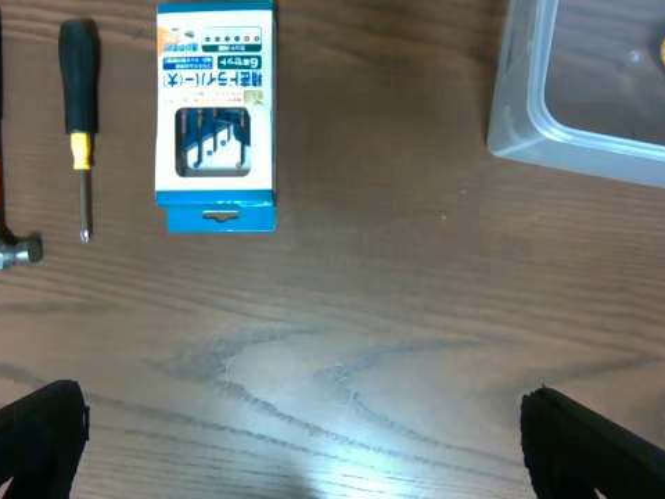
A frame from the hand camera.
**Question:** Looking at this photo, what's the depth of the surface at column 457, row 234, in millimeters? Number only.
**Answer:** 308

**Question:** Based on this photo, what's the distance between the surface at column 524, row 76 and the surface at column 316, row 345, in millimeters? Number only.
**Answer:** 200

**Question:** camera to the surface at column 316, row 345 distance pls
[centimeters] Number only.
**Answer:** 30.7

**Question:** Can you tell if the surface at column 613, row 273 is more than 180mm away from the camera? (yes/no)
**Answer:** Yes

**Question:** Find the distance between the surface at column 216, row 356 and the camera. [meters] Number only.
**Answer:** 0.306

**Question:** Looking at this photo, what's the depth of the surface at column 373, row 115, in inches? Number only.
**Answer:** 12.1

